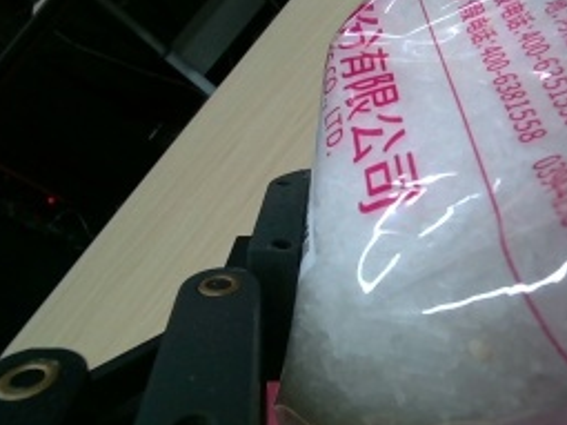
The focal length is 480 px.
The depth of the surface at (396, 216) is 7.7 cm.
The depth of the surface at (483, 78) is 8.5 cm.
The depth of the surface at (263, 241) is 9.0 cm.
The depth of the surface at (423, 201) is 7.6 cm.
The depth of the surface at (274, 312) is 8.6 cm.
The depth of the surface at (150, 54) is 176.2 cm.
